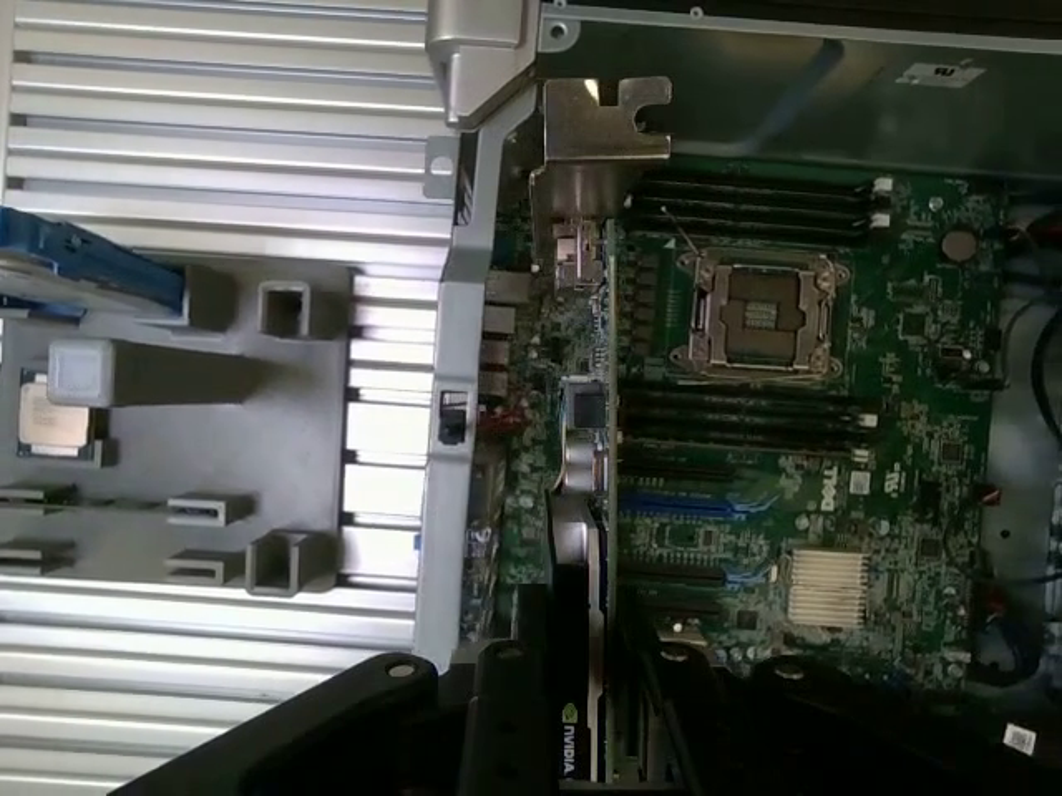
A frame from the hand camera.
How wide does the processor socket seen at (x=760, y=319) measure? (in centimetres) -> about 8 centimetres
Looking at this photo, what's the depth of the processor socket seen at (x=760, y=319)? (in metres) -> about 0.38 metres
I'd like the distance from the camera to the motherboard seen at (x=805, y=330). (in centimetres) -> about 38 centimetres
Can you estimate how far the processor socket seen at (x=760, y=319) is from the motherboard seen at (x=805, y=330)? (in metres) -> about 0.03 metres
